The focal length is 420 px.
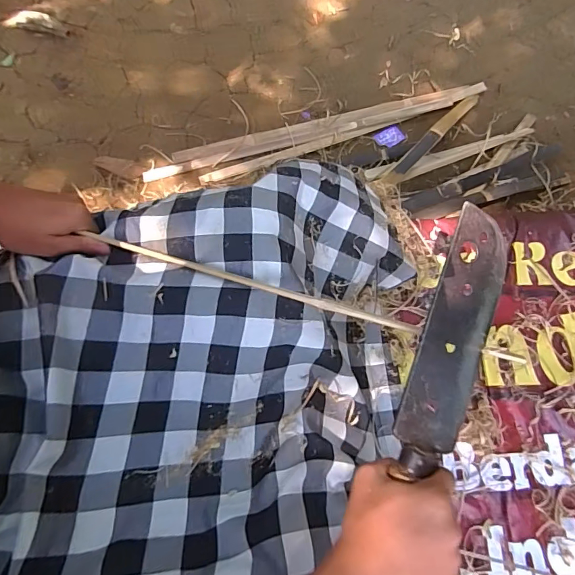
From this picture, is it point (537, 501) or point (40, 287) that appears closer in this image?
point (40, 287)

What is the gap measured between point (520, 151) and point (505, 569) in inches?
38.03

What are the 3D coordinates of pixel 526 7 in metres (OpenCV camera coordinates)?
(0.781, -0.915, 1.207)

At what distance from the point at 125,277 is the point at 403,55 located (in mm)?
1184

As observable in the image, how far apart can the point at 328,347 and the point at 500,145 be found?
0.925 meters

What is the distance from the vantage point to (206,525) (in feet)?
1.385

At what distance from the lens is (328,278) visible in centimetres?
54.3

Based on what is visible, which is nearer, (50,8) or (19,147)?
(19,147)

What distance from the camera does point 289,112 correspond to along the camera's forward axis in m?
1.178

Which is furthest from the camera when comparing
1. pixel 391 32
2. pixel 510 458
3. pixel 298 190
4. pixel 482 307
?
pixel 391 32

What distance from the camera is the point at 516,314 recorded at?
59.6 centimetres

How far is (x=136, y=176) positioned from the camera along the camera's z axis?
1.179 meters

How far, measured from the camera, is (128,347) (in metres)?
0.454

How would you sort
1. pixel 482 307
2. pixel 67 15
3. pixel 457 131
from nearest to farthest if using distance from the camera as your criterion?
pixel 482 307
pixel 457 131
pixel 67 15

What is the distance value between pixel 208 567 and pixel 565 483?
1.442ft

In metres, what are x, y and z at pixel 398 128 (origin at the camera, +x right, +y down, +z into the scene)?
(0.323, -0.464, 1.155)

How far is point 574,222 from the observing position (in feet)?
2.059

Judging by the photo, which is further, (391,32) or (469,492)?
(391,32)

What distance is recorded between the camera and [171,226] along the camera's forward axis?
0.457 metres

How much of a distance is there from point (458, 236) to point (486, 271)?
45mm

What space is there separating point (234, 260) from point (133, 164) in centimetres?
88.3

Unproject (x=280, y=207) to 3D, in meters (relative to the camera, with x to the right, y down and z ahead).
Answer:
(-0.006, -0.091, 0.465)

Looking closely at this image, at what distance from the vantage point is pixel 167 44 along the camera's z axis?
1307 mm
